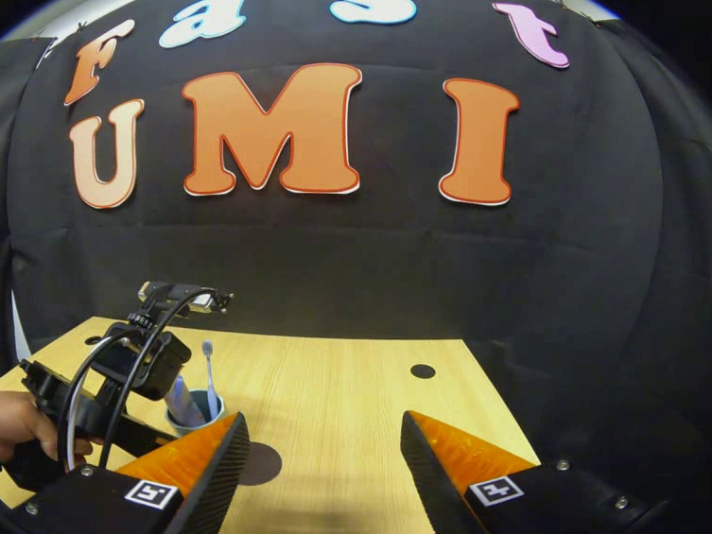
| camera range to the dark coaster at [265, 463] | 11.6 inches |
| pixel [515, 268] camera depth | 24.0 inches |
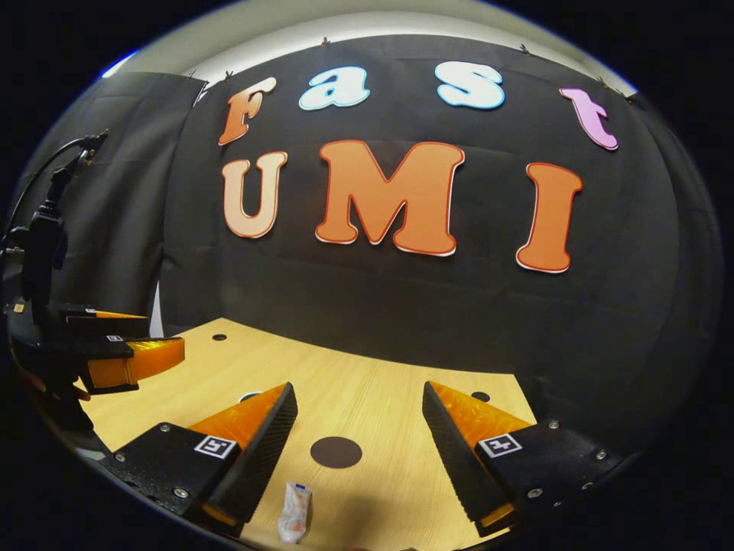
| camera range to pixel [349, 383] | 21.3 inches |
| the dark round coaster at [336, 451] camera depth | 12.1 inches |
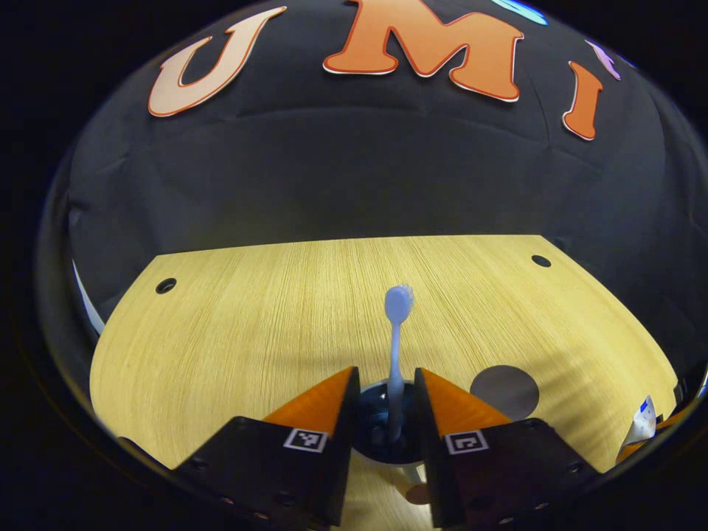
| camera range to pixel [582, 314] | 10.9 inches |
| pixel [437, 235] camera depth | 19.7 inches |
